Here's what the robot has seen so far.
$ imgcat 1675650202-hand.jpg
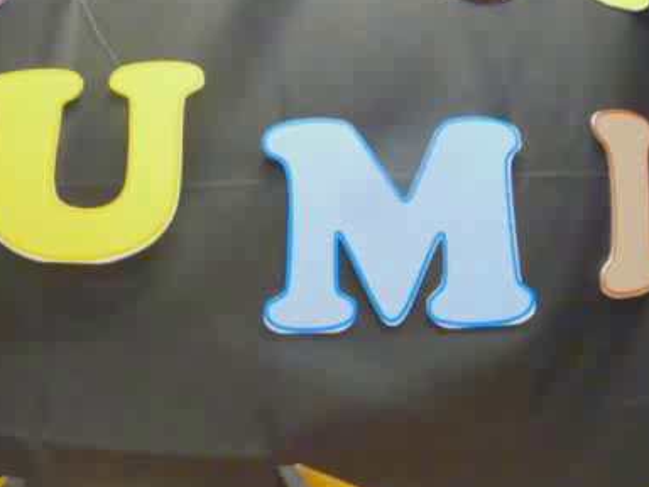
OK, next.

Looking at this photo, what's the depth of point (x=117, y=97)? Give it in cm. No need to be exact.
70 centimetres
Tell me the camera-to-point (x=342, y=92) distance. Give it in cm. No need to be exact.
75 centimetres
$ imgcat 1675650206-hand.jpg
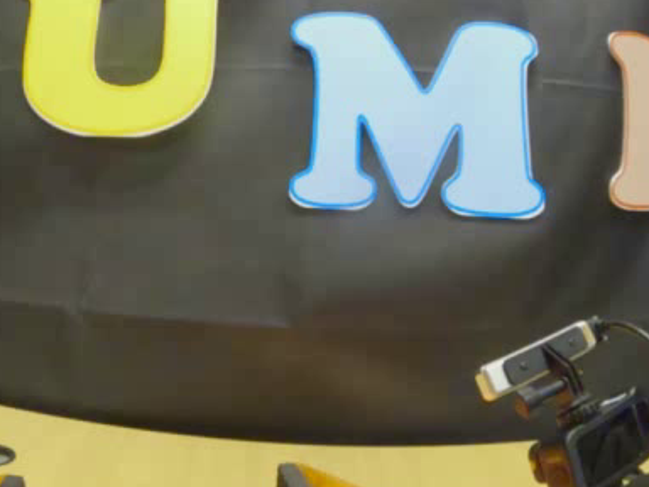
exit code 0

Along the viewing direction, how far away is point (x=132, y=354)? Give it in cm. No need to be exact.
73 centimetres
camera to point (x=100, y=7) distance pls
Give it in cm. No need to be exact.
71 centimetres
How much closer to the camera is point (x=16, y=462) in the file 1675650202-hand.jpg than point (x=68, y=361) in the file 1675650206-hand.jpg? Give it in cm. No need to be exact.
13 centimetres
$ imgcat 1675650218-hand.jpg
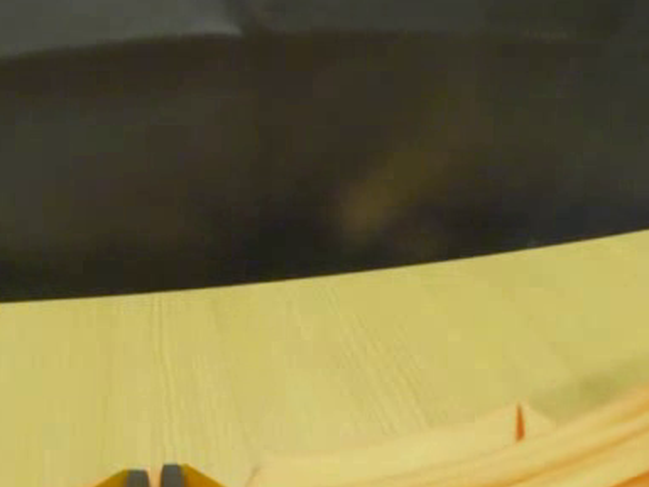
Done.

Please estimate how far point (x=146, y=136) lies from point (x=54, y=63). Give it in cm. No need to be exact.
8 centimetres
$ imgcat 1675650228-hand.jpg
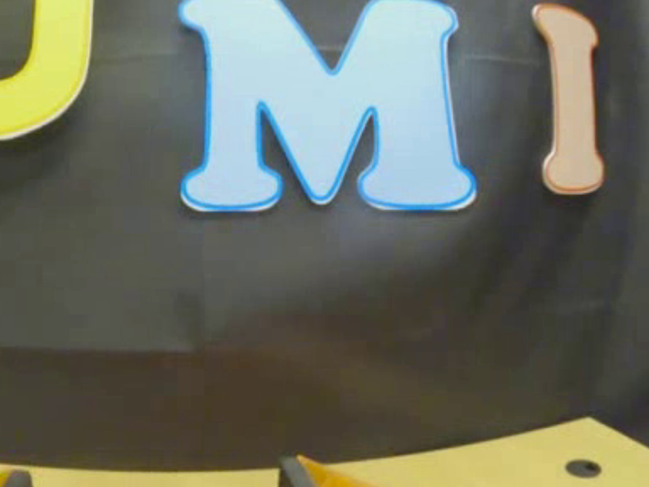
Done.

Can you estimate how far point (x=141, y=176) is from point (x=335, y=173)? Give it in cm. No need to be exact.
23 centimetres
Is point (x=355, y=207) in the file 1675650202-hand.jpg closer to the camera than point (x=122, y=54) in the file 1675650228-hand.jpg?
Nope
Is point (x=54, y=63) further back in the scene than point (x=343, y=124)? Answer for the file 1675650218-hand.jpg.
Nope
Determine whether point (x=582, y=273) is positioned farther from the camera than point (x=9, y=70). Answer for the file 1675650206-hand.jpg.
Yep
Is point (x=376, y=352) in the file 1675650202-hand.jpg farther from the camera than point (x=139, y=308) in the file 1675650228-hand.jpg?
Yep
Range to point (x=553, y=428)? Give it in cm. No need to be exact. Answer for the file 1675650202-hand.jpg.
73 centimetres
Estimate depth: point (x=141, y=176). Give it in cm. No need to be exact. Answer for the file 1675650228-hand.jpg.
59 centimetres
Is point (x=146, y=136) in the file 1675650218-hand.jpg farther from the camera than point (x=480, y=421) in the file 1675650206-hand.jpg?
Nope
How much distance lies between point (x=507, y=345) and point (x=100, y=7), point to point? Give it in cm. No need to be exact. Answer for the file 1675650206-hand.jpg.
85 centimetres
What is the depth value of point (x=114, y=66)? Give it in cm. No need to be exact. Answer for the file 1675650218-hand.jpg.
30 centimetres
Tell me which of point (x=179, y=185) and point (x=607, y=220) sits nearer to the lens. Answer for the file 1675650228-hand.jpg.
Point (x=179, y=185)
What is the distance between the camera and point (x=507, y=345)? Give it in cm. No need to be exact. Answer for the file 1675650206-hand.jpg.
79 centimetres
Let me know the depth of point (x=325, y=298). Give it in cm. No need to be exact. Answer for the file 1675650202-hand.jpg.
69 centimetres
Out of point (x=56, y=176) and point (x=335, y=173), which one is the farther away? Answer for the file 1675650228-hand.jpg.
Point (x=335, y=173)
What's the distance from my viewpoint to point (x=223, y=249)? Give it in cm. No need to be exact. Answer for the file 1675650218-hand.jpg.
39 centimetres
